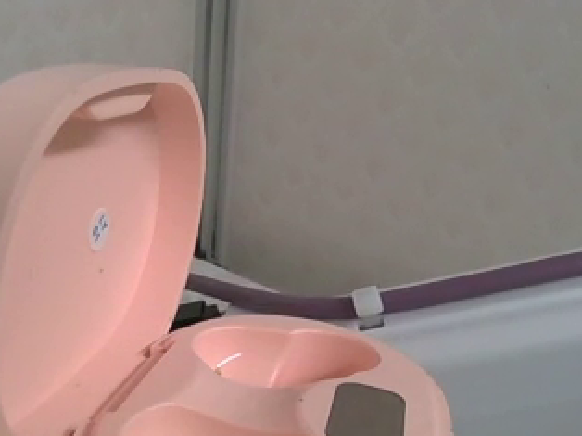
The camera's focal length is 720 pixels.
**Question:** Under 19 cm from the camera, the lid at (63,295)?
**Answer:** yes

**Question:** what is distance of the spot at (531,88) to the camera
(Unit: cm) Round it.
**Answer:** The camera is 70 cm from the spot at (531,88).

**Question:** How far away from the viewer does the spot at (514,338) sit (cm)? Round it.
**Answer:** About 21 cm from the camera.

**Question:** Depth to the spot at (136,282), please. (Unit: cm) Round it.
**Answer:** Estimated at 11 cm.

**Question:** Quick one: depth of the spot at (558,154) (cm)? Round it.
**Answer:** Roughly 70 cm from the viewpoint.

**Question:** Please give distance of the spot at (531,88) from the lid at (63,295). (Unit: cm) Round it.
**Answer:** Straight line: 67 cm.

